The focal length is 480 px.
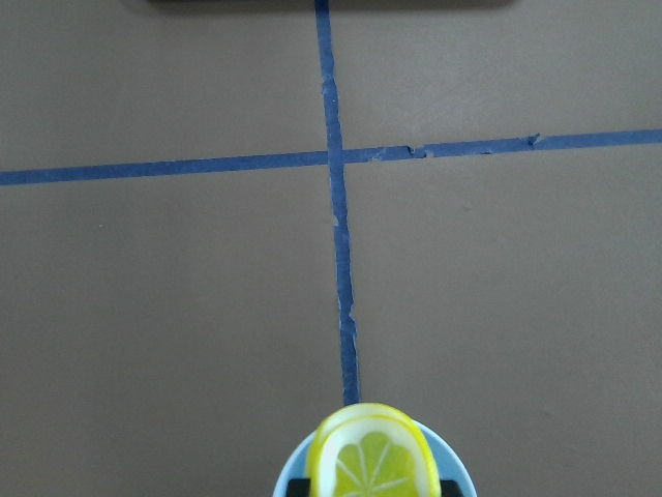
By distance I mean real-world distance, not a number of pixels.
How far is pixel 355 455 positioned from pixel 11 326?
24.0cm

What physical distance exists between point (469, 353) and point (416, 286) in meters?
0.048

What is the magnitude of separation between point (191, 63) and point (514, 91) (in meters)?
0.224

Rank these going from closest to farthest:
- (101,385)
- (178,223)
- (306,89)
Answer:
(101,385) → (178,223) → (306,89)

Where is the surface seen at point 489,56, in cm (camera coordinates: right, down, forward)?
(11.0, -13.3, 33.4)

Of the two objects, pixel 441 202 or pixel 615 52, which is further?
pixel 615 52

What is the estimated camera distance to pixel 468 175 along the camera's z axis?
30.7cm

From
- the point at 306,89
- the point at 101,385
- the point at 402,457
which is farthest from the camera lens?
the point at 306,89

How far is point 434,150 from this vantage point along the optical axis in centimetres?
31.2

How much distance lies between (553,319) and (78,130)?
0.326 meters

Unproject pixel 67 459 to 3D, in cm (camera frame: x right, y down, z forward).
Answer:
(-14.5, 11.6, 26.1)

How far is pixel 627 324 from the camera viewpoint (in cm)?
27.8

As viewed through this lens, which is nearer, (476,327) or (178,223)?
(476,327)

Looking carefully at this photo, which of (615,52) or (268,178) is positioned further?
(615,52)

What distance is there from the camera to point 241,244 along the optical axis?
0.970ft

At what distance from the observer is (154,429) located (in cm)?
26.5

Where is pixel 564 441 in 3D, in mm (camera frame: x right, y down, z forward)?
(126, 106, 260)

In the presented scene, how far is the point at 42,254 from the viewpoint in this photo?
0.971 ft

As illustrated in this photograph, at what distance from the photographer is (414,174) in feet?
1.009

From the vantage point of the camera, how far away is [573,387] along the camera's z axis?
0.881 ft

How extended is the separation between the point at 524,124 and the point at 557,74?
0.048 m

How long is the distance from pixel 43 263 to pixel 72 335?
0.051m

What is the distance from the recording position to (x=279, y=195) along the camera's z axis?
1.000 ft
